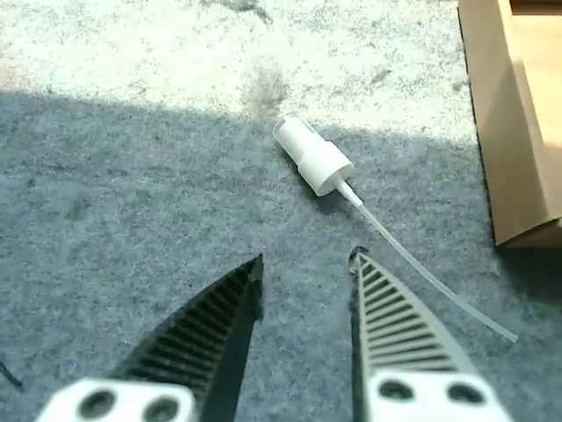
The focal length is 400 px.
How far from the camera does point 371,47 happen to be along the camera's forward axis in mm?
227

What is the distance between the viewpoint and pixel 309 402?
0.170 metres

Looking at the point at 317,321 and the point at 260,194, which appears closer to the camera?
the point at 317,321

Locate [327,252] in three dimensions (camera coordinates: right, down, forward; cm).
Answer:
(2.2, 2.0, 19.1)

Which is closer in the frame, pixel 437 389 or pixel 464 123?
pixel 437 389

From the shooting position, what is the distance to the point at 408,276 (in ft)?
0.609

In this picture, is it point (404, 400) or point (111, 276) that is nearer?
point (404, 400)

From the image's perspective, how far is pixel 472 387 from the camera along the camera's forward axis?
2.98 inches

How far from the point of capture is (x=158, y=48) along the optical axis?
0.233 metres

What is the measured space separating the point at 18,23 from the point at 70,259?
16.0 cm

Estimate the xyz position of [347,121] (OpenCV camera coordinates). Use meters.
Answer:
(0.036, -0.048, 0.212)

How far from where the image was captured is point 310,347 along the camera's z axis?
0.177 meters

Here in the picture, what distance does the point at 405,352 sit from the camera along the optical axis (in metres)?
0.089

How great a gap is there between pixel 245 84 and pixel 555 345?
0.197 metres

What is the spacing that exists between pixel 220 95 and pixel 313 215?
0.087 metres

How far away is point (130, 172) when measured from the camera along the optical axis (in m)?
0.208

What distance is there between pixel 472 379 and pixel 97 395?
73 mm
